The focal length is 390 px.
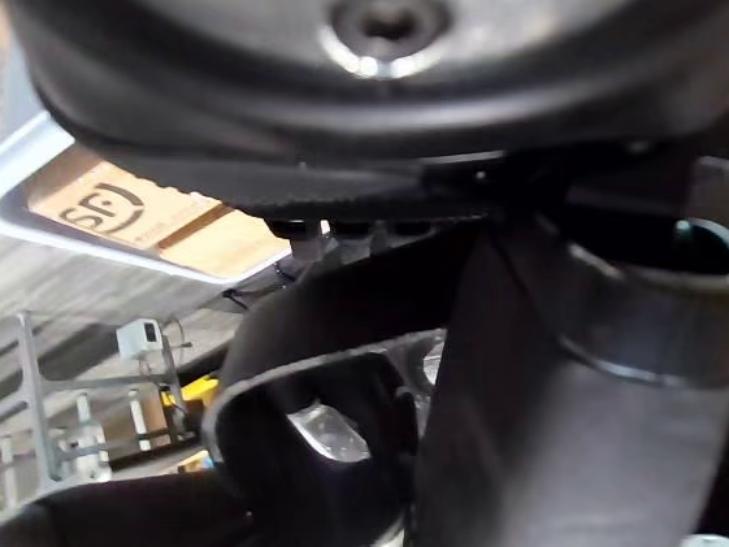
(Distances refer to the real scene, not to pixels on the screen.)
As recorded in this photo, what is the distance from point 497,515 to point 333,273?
0.202ft

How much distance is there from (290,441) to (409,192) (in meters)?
0.096

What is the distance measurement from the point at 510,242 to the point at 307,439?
0.342 ft

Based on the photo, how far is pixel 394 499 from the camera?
0.444ft

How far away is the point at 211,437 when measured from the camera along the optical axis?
0.359 ft

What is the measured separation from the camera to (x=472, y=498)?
0.065 metres

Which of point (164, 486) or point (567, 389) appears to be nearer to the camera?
point (567, 389)

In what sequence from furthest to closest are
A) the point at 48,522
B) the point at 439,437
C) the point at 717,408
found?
the point at 48,522
the point at 439,437
the point at 717,408

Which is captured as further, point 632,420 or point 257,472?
point 257,472

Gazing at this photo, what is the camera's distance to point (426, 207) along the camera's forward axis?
0.065 m

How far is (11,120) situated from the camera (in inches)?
13.34

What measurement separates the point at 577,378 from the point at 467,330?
0.065 ft

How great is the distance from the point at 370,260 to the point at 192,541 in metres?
0.091

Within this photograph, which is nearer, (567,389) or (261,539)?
(567,389)

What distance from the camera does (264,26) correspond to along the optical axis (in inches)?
1.73

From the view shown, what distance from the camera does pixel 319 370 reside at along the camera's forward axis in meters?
0.127

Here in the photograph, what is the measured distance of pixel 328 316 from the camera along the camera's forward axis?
94mm

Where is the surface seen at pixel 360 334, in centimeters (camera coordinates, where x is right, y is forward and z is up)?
(-0.1, 9.0, -1.4)

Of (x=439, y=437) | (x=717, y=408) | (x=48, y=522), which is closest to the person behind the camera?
(x=717, y=408)

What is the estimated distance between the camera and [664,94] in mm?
45

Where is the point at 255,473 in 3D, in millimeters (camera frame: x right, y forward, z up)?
(-33, 115, -60)

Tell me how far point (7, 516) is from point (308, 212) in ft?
0.361

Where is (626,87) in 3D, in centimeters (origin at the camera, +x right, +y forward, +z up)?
(3.0, 4.5, 2.1)
